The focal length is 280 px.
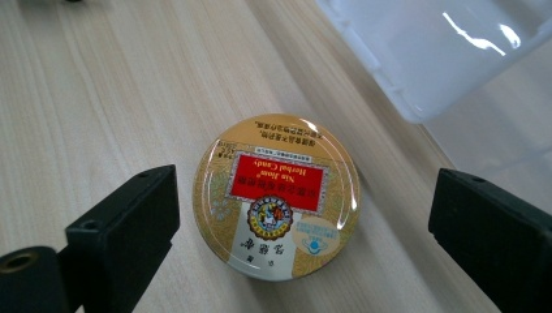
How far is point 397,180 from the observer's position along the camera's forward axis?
143 millimetres

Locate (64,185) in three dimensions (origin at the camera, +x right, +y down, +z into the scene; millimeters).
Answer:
(-110, 15, 146)

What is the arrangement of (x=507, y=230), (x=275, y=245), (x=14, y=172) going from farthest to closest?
(x=14, y=172) → (x=275, y=245) → (x=507, y=230)

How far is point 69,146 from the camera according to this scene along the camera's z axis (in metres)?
0.153

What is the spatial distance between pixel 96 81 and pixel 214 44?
2.84 inches

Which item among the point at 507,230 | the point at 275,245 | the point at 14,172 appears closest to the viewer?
the point at 507,230

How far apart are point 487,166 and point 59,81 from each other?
0.796ft

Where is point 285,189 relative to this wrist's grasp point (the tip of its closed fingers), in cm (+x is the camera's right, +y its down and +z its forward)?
(-0.5, 0.7, 0.6)

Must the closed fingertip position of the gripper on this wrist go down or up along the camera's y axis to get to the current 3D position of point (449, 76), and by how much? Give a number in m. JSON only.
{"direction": "up", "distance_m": 0.031}

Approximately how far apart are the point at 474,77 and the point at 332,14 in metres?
0.057

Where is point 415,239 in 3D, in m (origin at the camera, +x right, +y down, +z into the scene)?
(0.067, 0.039, 0.133)

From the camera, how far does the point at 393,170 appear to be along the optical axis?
0.144m

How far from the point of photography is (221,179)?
0.121m

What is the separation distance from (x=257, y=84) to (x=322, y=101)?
3.8 cm

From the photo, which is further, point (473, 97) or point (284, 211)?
point (473, 97)

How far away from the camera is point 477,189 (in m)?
0.073

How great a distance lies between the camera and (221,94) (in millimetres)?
160

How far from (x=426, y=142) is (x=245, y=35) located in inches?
4.76

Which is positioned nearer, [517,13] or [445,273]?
[517,13]

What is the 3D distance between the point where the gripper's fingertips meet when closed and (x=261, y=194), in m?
0.019

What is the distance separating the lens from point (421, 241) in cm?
13.3

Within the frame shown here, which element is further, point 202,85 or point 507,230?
point 202,85

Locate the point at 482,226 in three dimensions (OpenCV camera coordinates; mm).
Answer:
(52, 18, 71)

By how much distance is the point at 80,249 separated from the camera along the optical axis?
56mm

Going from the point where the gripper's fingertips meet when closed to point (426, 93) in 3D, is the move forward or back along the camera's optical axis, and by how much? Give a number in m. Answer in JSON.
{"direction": "back", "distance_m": 0.021}

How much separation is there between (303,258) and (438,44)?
0.088 meters

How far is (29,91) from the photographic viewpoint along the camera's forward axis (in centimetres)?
16.4
